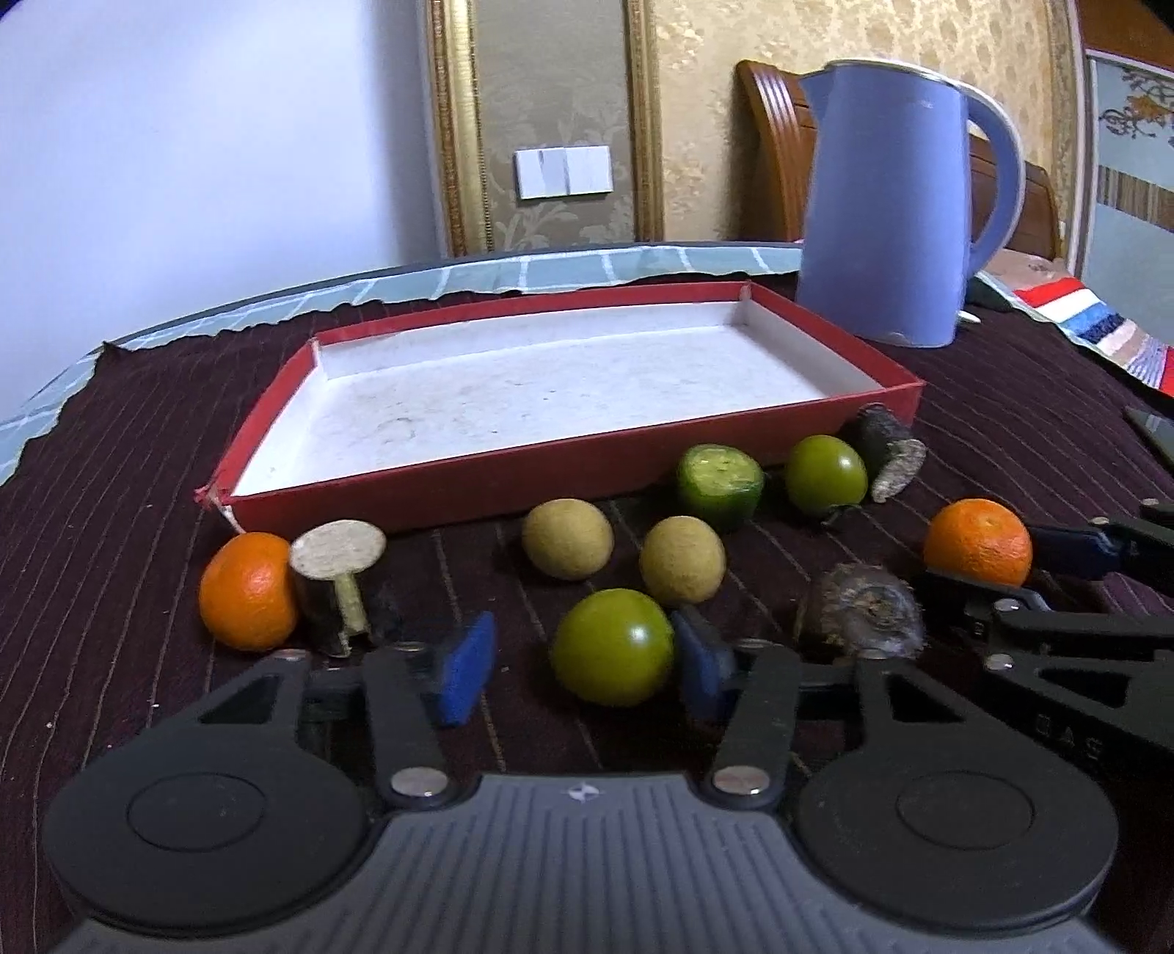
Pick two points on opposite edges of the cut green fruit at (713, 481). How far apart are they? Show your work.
Physical size ≈ 3.4 cm
Opposite edges: (679, 461), (756, 507)
Size in pixels = √((756 - 679)² + (507 - 461)²) = 90 px
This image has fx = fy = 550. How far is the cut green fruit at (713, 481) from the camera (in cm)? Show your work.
Distance from the camera = focal length × physical size / size in pixels = 550 × 3.4 / 90 = 20.8 cm
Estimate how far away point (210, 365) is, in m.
0.413
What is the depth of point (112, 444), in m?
0.310
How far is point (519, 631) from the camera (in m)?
0.170
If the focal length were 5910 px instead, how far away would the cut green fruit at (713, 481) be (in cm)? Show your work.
Distance from the camera = focal length × physical size / size in pixels = 5910 × 3.4 / 90 = 223.3 cm
